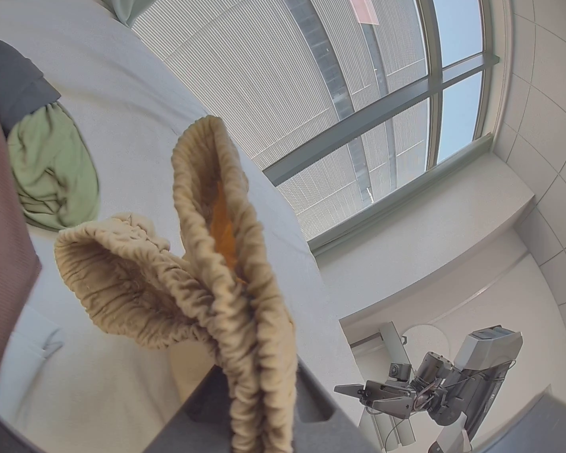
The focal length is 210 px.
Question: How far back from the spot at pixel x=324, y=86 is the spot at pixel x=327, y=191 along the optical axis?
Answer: 0.67 m

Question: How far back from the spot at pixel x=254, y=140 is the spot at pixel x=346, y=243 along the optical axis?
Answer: 0.83 m

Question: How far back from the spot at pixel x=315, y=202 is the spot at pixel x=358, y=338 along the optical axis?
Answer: 0.31 m

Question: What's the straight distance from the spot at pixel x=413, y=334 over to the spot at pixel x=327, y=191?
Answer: 1.97 m

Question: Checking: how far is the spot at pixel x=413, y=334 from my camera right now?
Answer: 2.06 m

